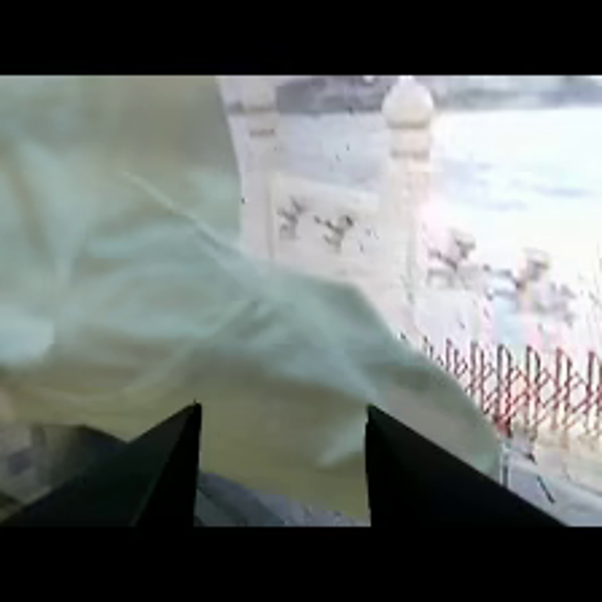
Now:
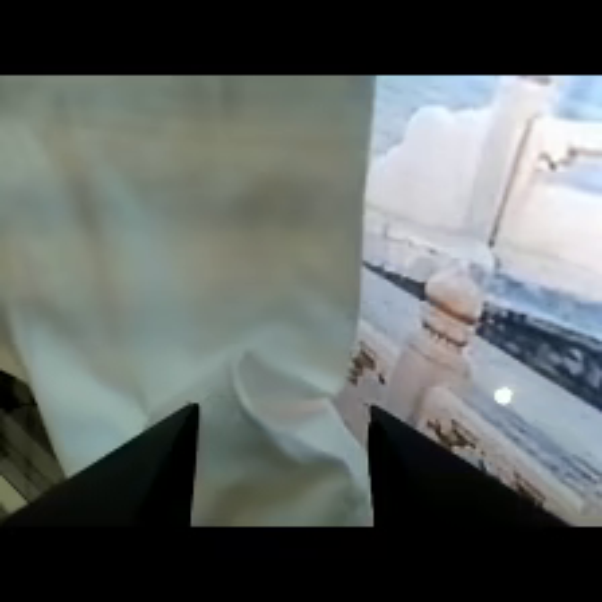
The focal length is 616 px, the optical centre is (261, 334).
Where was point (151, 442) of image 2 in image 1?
on the gripper
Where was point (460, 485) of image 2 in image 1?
on the gripper
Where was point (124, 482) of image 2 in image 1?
on the gripper
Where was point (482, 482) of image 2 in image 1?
on the gripper
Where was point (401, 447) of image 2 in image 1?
on the gripper
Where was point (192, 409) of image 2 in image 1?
on the gripper
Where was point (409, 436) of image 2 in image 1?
on the gripper
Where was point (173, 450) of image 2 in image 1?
on the gripper
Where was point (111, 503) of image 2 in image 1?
on the gripper
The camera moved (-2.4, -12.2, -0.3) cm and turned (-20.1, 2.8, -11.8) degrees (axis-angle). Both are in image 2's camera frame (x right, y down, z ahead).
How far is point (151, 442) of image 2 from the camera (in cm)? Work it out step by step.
In image 1: it moves with the camera, so can't triangulate
Depth ≈ 16.2 cm
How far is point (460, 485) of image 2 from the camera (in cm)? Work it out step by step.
In image 1: it moves with the camera, so can't triangulate
Depth ≈ 13.9 cm
